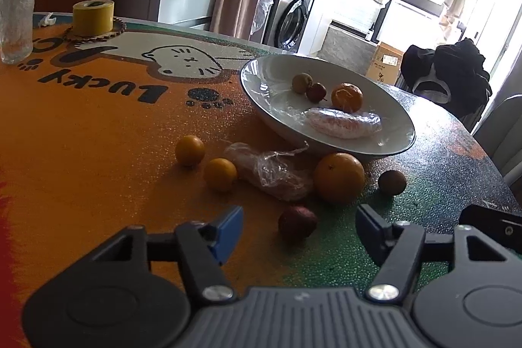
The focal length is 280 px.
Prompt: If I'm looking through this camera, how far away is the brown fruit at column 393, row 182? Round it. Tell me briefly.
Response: Looks like 25cm.

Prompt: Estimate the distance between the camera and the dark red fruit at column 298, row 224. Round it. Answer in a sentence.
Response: The depth is 18cm.

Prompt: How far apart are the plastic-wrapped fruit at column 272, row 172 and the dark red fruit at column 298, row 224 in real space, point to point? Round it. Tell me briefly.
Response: roughly 4cm

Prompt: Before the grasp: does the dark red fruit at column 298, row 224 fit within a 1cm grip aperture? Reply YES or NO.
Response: NO

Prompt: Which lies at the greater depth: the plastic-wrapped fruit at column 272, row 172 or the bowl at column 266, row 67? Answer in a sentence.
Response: The bowl sits farther back.

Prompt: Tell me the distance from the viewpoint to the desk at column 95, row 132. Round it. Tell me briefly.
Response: About 20cm.

